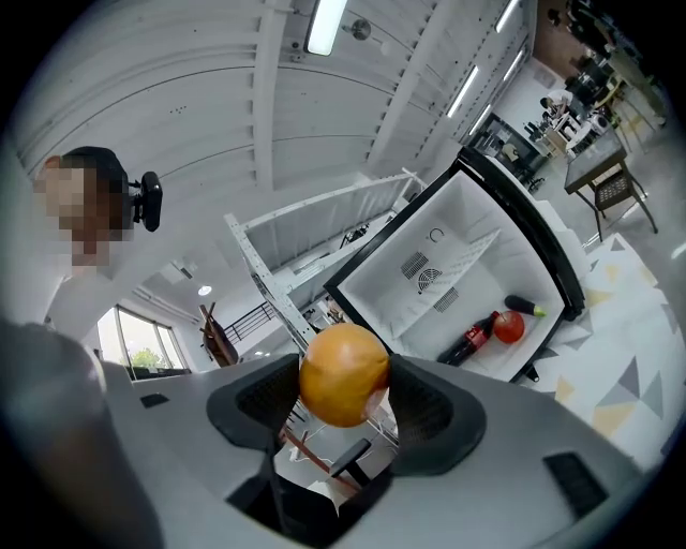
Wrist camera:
Question: Camera-to-spot at pixel column 430, row 223 range, in m? Reply in plain English.
Answer: Close to 0.479 meters.

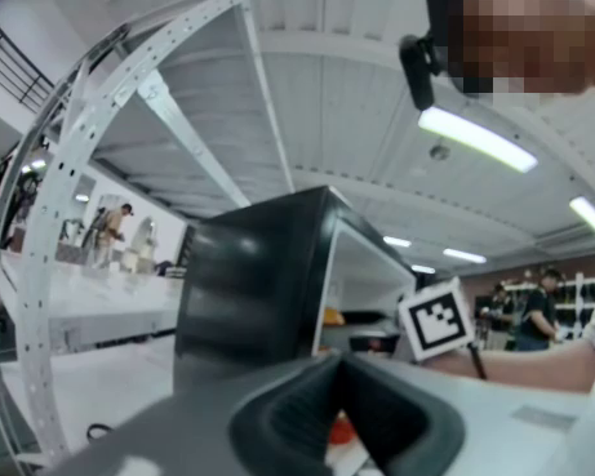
Question: Camera-to-spot at pixel column 376, row 116 range, in m? Reply in plain English.
Answer: Close to 1.701 meters.

